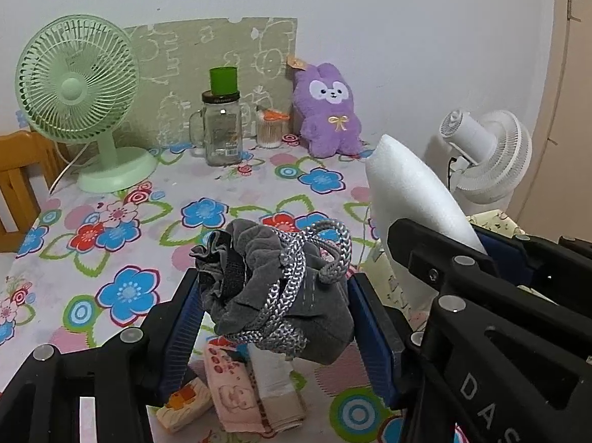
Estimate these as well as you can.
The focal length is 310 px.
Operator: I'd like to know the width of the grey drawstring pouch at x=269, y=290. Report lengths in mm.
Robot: About 48mm
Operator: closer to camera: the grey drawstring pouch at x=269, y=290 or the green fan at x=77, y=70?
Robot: The grey drawstring pouch
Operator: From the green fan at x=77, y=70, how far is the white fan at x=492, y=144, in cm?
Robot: About 94.4cm
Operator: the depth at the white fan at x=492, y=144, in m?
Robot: About 0.695m
